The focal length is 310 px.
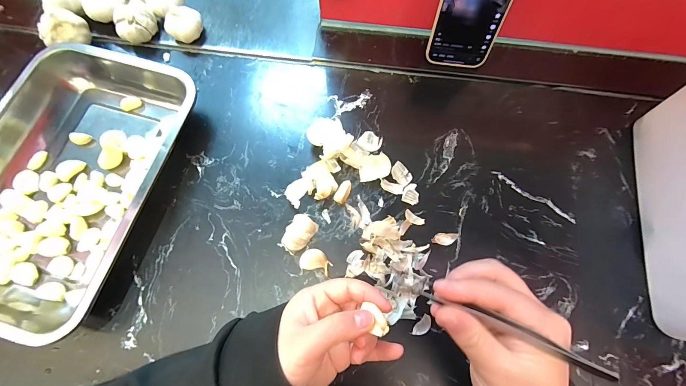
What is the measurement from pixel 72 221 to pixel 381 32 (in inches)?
17.64

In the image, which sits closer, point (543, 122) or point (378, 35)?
point (543, 122)

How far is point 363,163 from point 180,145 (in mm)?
230

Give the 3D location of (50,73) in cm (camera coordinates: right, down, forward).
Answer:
(-35.1, -14.4, 37.4)

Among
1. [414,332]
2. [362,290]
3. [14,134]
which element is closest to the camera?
[362,290]

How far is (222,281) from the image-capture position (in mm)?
345

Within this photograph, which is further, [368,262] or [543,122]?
[543,122]

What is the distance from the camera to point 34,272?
1.098 feet

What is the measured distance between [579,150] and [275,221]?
0.39 metres

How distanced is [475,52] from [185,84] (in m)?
0.36

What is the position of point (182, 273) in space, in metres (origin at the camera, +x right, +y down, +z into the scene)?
(-0.179, 0.090, 0.347)

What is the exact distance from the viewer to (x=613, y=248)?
14.12 inches

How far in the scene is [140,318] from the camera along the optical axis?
1.085ft

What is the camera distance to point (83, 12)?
0.41 metres

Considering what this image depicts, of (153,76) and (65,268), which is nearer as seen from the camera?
(65,268)

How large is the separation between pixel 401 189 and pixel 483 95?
0.590ft

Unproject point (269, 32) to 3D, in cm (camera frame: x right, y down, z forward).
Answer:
(-10.4, -22.7, 43.9)

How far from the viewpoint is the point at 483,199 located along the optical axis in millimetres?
371

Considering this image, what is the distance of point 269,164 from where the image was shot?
39.0cm

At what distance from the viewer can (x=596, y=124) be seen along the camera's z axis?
396 mm

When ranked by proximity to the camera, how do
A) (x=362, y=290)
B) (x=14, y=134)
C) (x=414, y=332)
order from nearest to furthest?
1. (x=362, y=290)
2. (x=414, y=332)
3. (x=14, y=134)

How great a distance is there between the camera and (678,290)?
304 millimetres

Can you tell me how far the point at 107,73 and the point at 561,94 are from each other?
23.22 inches
